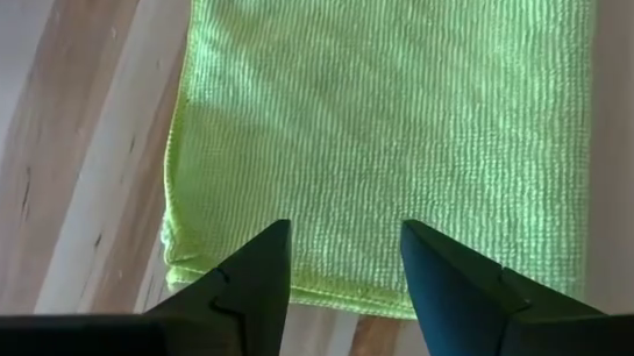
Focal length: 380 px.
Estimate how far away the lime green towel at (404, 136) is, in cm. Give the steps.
Actual size ≈ 16.0 cm
Endpoints: (170, 130), (588, 142)
Size in the image = √((588 - 170)² + (142 - 130)²) = 418 px
Distance from the camera = focal length · actual size / size in the image = 380 · 16.0 / 418 = 14.5 cm
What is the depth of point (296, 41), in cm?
15.2
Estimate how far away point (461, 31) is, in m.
0.144
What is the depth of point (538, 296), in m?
0.063
